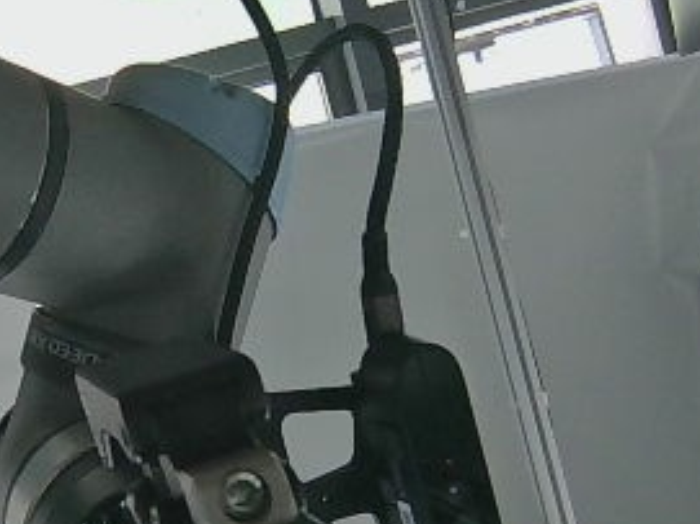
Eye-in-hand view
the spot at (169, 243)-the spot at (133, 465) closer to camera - The spot at (133, 465).
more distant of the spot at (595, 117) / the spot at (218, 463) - The spot at (595, 117).
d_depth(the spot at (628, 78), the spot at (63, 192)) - 263.8 cm.
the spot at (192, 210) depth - 39.0 cm.
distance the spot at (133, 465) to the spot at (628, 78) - 289.9 cm.
